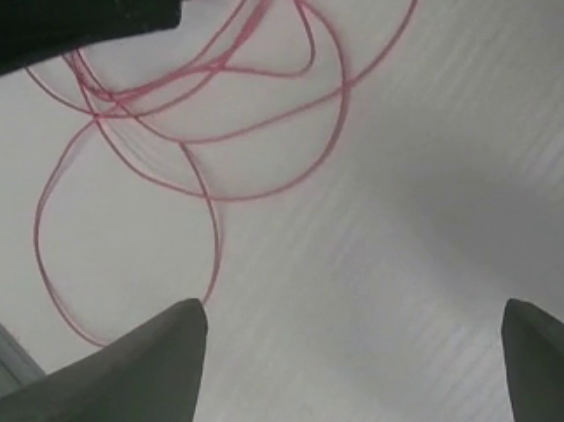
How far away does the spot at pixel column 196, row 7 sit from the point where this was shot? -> Around 23.3 centimeters.
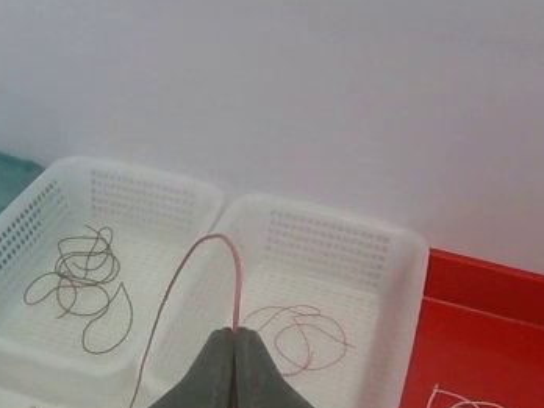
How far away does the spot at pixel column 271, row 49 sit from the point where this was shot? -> Around 73.9 centimeters.
